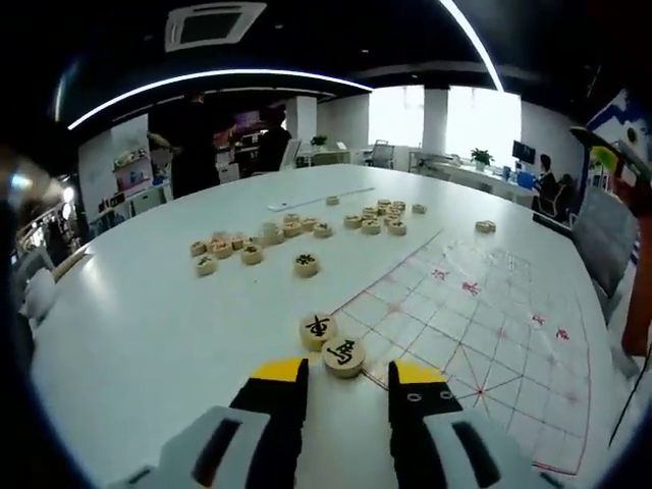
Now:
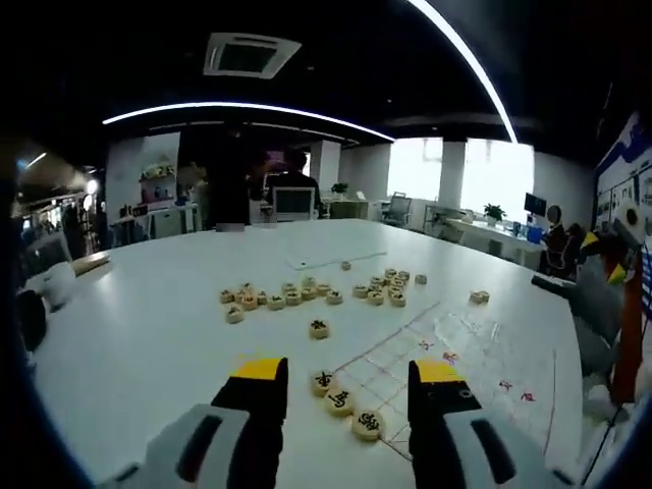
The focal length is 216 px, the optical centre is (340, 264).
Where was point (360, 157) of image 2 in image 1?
[337, 109]
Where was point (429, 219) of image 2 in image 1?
[414, 165]
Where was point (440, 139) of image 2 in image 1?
[421, 86]
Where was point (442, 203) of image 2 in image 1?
[426, 149]
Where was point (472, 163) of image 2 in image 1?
[455, 110]
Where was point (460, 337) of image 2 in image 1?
[477, 266]
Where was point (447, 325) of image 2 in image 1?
[459, 253]
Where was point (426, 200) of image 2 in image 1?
[409, 146]
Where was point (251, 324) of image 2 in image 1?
[225, 272]
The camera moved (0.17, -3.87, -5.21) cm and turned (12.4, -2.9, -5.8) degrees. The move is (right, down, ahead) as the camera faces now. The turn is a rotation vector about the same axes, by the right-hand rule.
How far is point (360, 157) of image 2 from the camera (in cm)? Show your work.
In image 1: (337, 109)
Lens distortion: too large to triangulate
Estimated depth ~ 624.0 cm
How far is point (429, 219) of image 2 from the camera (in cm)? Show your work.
In image 1: (414, 165)
Lens distortion: too large to triangulate
Estimated depth ~ 471.2 cm
